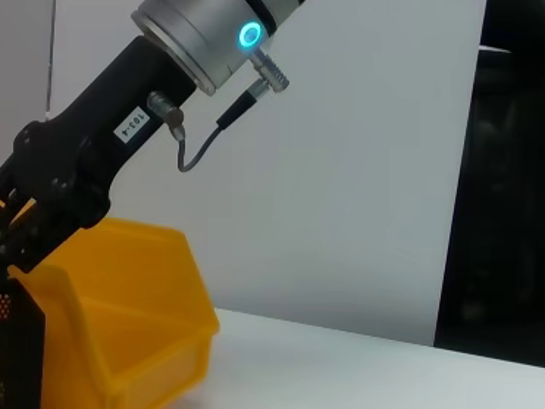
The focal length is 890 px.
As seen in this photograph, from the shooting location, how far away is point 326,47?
0.835m

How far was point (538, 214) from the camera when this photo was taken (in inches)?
77.53

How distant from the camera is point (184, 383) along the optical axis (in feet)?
1.875

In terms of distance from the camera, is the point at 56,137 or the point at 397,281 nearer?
the point at 56,137

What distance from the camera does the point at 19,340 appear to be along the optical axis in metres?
0.427

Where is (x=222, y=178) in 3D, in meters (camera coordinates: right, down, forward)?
(-0.048, -0.025, 0.867)

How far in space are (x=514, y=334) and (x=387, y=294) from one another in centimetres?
109.2

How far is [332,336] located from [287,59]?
0.260 meters

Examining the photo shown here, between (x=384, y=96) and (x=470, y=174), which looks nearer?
(x=384, y=96)

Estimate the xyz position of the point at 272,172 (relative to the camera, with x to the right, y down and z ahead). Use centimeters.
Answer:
(0.0, -3.0, 86.1)

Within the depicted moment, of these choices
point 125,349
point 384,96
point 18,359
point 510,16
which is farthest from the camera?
point 510,16

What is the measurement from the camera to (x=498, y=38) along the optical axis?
1.947 metres

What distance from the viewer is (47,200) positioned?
1.436ft

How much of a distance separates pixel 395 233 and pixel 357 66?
0.162 m

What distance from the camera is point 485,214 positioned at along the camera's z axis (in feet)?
6.472

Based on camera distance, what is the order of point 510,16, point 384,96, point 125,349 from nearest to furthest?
point 125,349
point 384,96
point 510,16

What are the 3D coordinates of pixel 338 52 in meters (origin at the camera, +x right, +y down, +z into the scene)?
(0.061, -0.141, 0.835)

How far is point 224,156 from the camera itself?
86.4 centimetres

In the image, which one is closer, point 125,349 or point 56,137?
point 56,137

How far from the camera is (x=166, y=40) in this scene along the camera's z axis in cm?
44.3

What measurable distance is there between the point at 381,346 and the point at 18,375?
1.402 ft

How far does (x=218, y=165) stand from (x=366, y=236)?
159mm

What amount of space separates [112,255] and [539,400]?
1.153 feet
